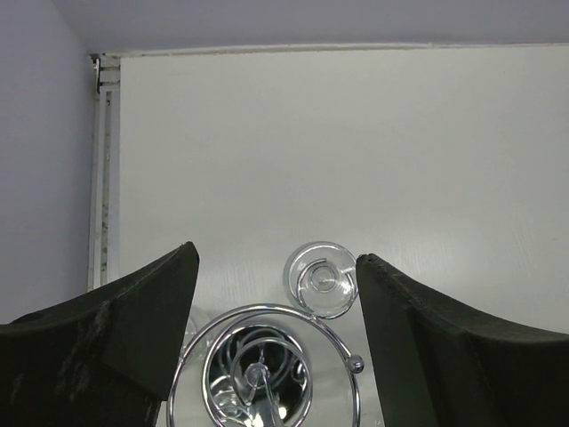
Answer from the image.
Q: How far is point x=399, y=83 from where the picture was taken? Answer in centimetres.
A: 62.5 cm
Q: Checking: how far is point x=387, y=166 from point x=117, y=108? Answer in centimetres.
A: 45.6 cm
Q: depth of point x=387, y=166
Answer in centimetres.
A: 58.0 cm
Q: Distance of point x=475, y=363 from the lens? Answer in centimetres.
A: 5.6 cm
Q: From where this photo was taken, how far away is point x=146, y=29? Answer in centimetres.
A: 56.2 cm
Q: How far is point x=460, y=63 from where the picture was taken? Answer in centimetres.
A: 64.9 cm
